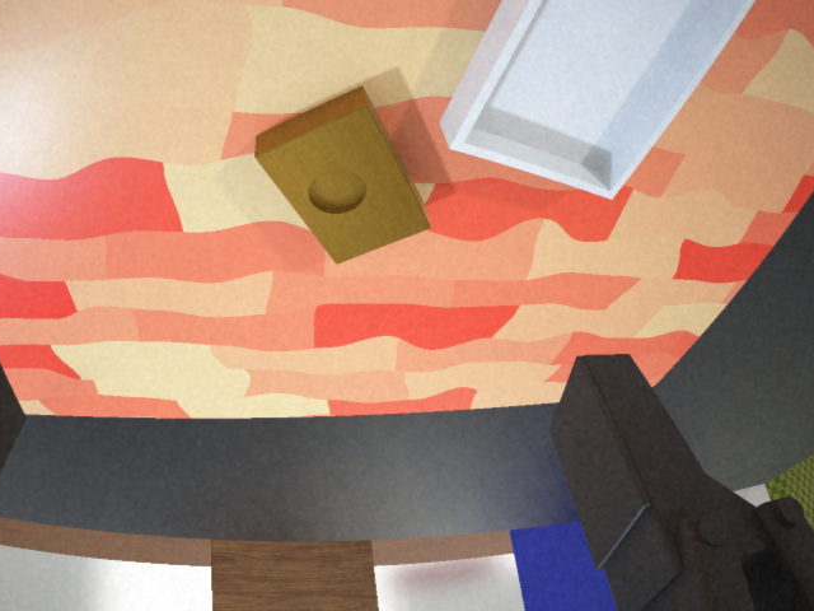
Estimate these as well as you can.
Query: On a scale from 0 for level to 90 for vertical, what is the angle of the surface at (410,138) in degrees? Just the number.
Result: 0
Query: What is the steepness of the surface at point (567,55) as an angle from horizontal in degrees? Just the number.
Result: 0
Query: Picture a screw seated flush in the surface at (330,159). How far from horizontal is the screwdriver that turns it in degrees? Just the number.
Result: 90
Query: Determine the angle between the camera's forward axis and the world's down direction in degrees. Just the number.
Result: 53
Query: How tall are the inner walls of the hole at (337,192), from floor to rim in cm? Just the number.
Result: 0.3
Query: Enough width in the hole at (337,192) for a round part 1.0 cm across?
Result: Yes
